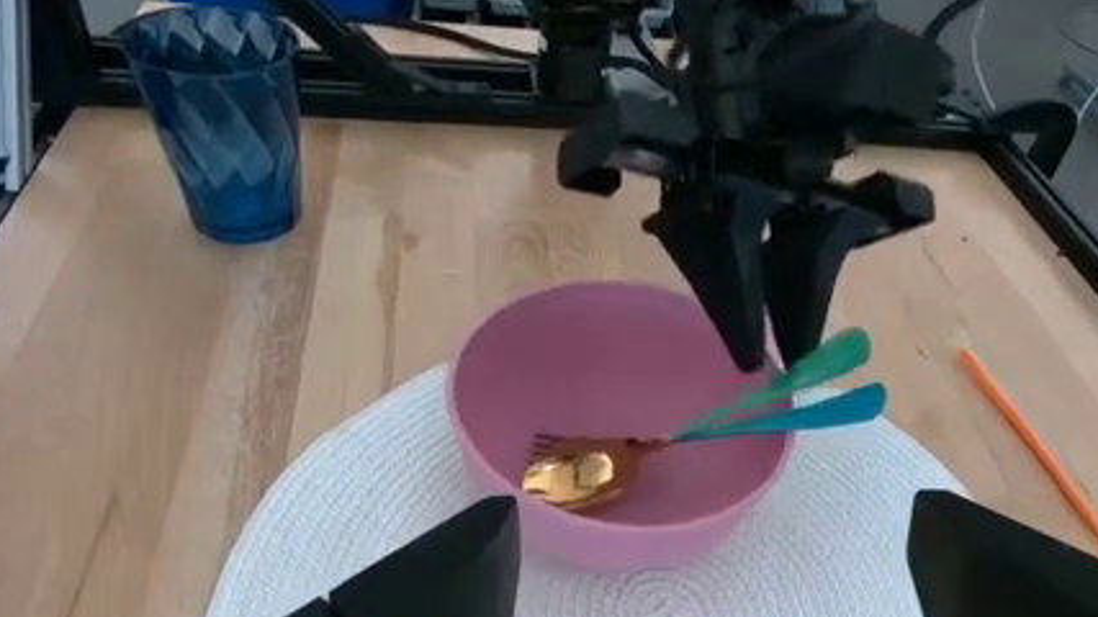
**Question:** Poking the faceted blue plastic cup so it moves away from the image's vertical centre line: left or right side?
**Answer:** right

**Question:** With col = 1 - int(2 * x / width), which index would the faceted blue plastic cup get, column 1 or column 0?
**Answer:** column 1

